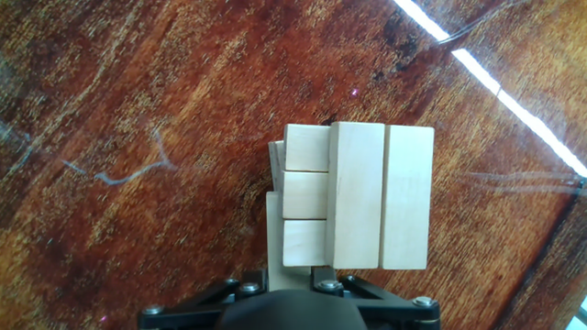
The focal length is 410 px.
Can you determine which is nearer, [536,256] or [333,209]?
[333,209]

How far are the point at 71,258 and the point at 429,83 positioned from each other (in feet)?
0.96

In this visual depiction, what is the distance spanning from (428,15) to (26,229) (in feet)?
1.09

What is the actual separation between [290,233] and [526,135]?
23.5 cm

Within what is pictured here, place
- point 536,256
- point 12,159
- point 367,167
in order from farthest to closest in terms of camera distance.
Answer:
point 536,256 → point 12,159 → point 367,167

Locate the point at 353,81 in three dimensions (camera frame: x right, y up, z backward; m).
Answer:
(0.044, 0.061, -0.318)

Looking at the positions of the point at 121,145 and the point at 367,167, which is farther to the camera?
the point at 121,145

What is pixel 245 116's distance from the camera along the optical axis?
30.5 cm

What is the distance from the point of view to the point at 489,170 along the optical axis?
1.113ft

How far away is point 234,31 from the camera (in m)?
0.30

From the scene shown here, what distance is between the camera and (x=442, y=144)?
0.33 meters

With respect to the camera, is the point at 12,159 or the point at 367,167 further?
the point at 12,159

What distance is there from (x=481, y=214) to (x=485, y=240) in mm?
22

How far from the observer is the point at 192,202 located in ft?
0.99

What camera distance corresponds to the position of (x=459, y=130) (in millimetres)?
334

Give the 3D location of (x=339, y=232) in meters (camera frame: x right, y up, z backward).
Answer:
(0.023, -0.037, -0.214)

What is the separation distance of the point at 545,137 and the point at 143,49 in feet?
1.07

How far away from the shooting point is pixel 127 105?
29.1 centimetres

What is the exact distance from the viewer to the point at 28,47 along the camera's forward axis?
280 millimetres

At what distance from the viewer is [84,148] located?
287mm

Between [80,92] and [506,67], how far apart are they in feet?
1.07

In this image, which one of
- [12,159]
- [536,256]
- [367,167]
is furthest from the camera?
[536,256]

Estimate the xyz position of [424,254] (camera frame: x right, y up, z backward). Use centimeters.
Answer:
(6.8, -5.0, -22.2)
